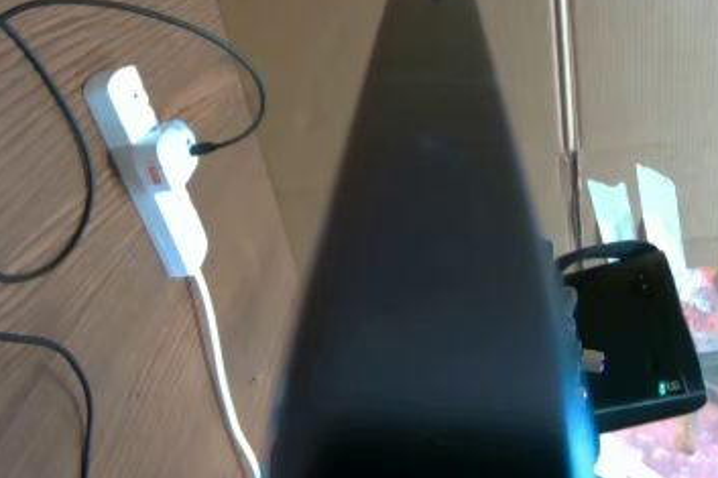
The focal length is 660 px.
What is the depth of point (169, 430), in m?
0.60
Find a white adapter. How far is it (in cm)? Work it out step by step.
Location: (149, 145)
Edge pixels: (126, 183), (191, 152)
Apparent size = sqrt((191 - 126)^2 + (183 - 152)^2) = 72 px
True size: about 6.2 cm
Distance from the camera = focal length * true size / apparent size = 660 * 6.2 / 72 = 56.8 cm
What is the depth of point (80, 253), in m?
0.51
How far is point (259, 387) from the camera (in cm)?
83.4
